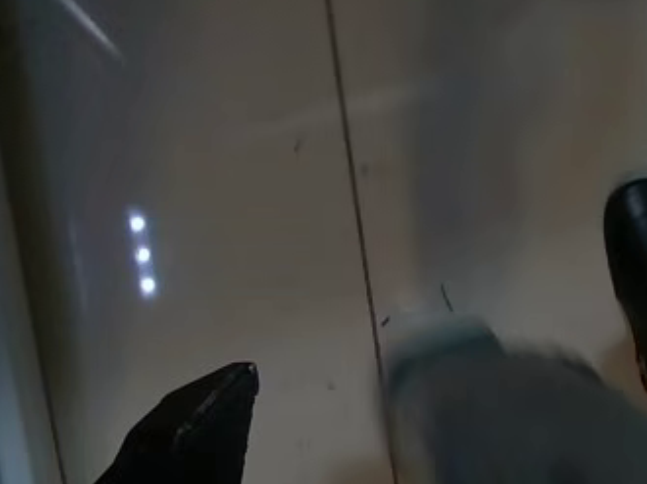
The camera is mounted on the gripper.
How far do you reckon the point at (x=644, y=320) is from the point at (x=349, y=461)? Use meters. 0.257
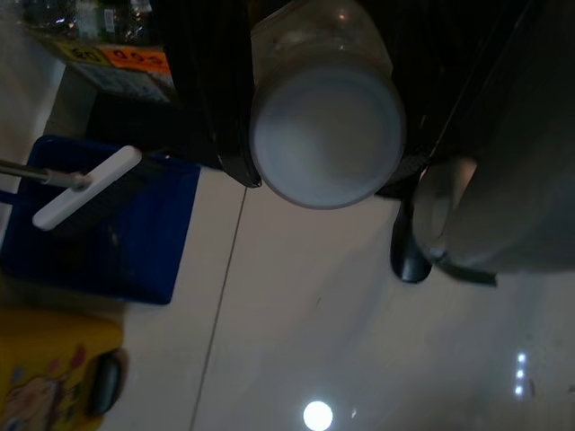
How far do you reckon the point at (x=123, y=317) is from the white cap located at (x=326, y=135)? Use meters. 0.612
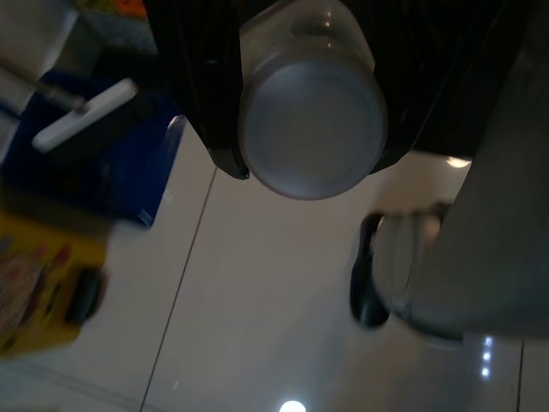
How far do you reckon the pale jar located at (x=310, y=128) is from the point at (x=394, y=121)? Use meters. 0.019
